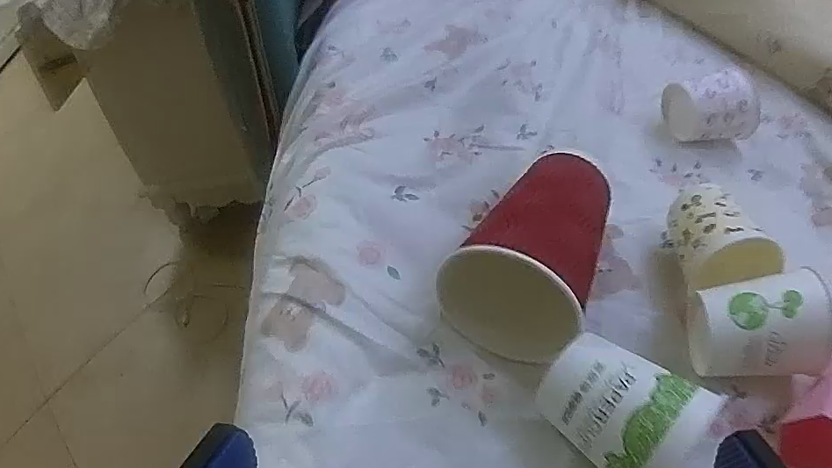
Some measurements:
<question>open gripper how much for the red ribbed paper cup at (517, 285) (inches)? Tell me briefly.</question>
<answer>Measured across, the red ribbed paper cup at (517, 285) comes to 2.8 in.</answer>
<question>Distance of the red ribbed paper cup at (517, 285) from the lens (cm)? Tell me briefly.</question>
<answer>Looking through the camera, the red ribbed paper cup at (517, 285) is about 27.6 cm away.</answer>
